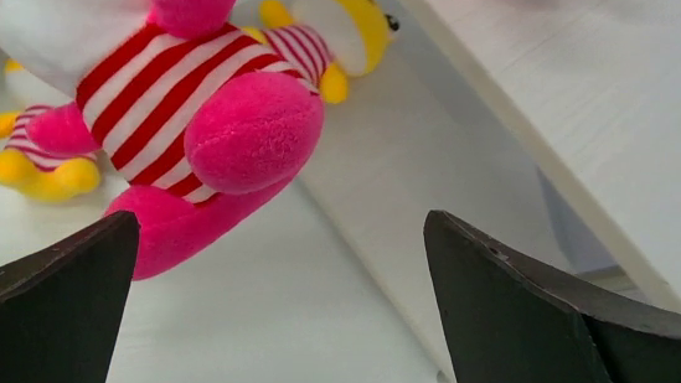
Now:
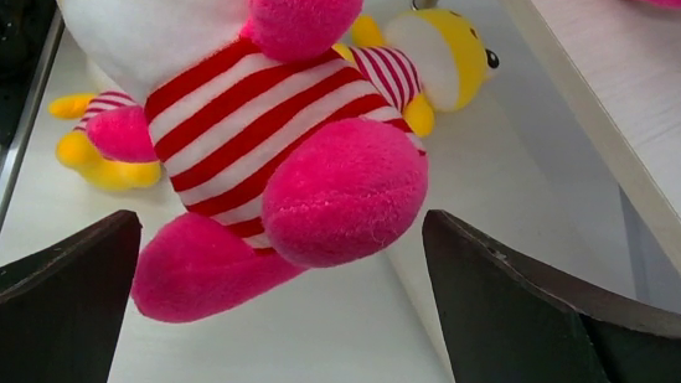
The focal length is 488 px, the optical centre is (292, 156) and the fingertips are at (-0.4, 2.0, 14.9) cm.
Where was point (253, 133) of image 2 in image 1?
[171, 100]
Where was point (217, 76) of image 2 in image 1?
[133, 58]
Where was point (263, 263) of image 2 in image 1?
[203, 214]
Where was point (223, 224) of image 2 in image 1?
[164, 188]
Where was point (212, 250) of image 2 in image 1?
[158, 210]
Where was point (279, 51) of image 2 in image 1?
[181, 29]
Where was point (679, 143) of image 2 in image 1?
[530, 68]
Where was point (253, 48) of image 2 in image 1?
[159, 31]
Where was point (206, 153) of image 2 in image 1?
[136, 125]
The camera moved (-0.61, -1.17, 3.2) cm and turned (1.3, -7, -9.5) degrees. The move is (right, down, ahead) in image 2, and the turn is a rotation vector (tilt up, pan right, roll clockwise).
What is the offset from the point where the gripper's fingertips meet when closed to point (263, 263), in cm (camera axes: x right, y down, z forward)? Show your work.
In image 1: (203, 214)
Lens distortion: small
With the camera's turn undone = (203, 214) rotated by (-1.3, 7, 9.5) degrees = (254, 214)
Parallax in y = 214 - 263 = -49 px
Pixels from centre = 214 - 156 = 58 px
Depth = (focal length * move down - pixels from centre * move ahead) / parallax = (488 * (-1.17) - 58 * 3.2) / (-49) = (-570.96 - 185.6) / (-49) = -756.56 / (-49) = 15.4 cm
Right of the camera = (x - centre x) * depth / focal length = (263 - 292) * 15.4 / 488 = -0.9 cm
Down from the camera = (y - centre y) * depth / focal length = (263 - 156) * 15.4 / 488 = 3.4 cm
Offset = (right, down, depth) - fingertips = (-0.9, 3.4, 15.4) - (-0.4, 2.0, 14.9) = (-0.5, 1.4, 0.5) cm
Between the fingers? maybe
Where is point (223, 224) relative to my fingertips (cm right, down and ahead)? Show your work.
In image 1: (164, 188)
Lens distortion: small
With the camera's turn undone = (164, 188) rotated by (-1.3, 7, 9.5) degrees = (221, 182)
Parallax in y = 182 - 224 = -42 px
Pixels from centre = 182 - 156 = 26 px
Depth = (focal length * move down - pixels from centre * move ahead) / parallax = (488 * (-1.17) - 26 * 3.2) / (-42) = (-570.96 - 83.2) / (-42) = -654.16 / (-42) = 15.6 cm
Right of the camera = (x - centre x) * depth / focal length = (223 - 292) * 15.6 / 488 = -2.2 cm
Down from the camera = (y - centre y) * depth / focal length = (224 - 156) * 15.6 / 488 = 2.2 cm
Offset = (right, down, depth) - fingertips = (-2.2, 2.2, 15.6) - (-0.4, 2.0, 14.9) = (-1.8, 0.2, 0.7) cm
Between the fingers? yes
